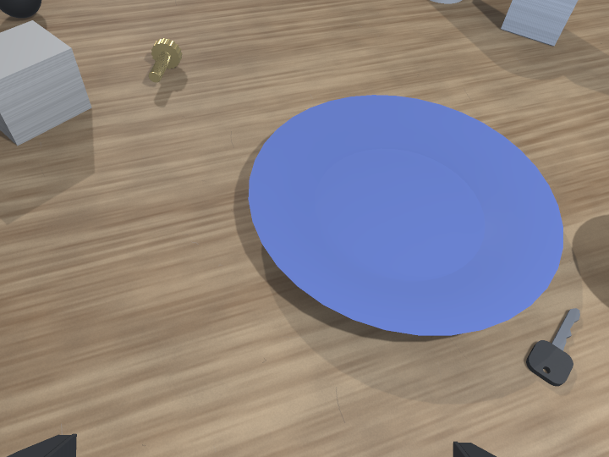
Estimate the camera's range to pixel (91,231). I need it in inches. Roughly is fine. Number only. 12
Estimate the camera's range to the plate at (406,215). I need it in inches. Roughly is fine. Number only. 13
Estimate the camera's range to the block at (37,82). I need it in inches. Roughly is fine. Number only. 13
